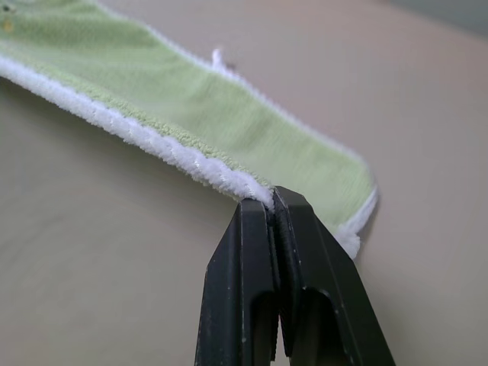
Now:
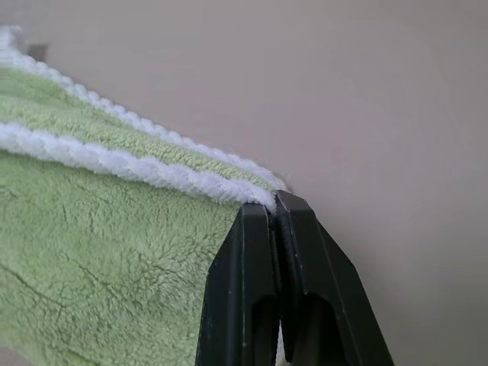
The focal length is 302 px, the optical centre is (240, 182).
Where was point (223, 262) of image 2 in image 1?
on the gripper
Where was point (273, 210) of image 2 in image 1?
moved
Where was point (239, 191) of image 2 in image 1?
moved
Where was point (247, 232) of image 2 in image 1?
on the gripper
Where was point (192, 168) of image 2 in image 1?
moved
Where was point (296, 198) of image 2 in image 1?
on the gripper
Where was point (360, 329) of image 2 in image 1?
on the gripper
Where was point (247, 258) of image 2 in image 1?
on the gripper
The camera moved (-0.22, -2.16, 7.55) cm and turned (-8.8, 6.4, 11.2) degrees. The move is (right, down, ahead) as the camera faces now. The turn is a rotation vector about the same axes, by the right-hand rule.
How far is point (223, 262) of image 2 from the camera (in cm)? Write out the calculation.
Match in image 1: it moves with the camera, so can't triangulate
Estimated depth ≈ 6.7 cm
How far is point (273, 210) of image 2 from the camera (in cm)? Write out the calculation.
Match in image 1: it moved, so can't triangulate
Estimated depth ≈ 8.4 cm
